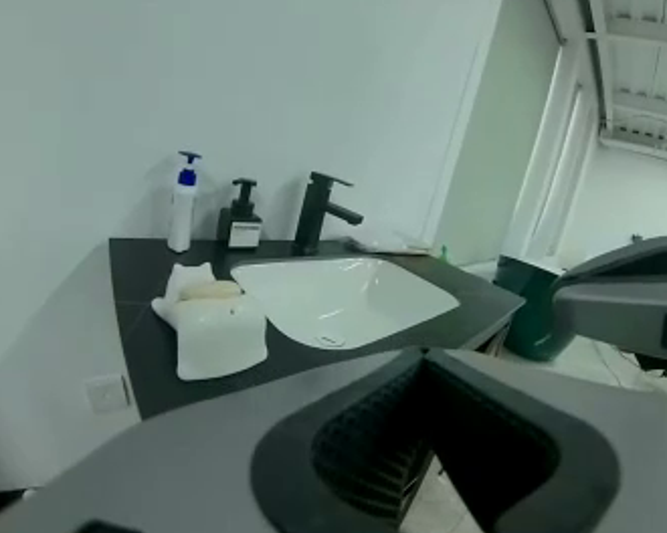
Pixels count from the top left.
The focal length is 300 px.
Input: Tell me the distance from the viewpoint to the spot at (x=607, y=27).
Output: 140.6 centimeters
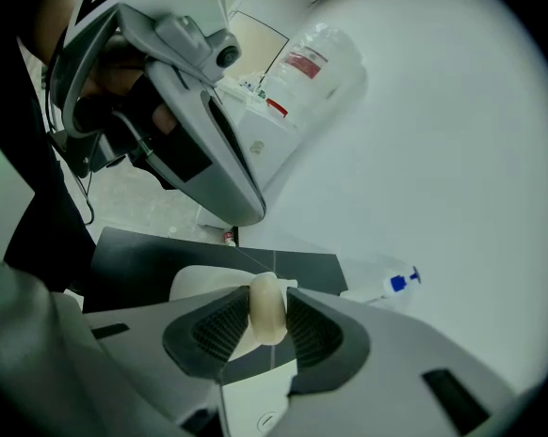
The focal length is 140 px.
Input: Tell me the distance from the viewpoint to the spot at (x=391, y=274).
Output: 26.5 centimeters
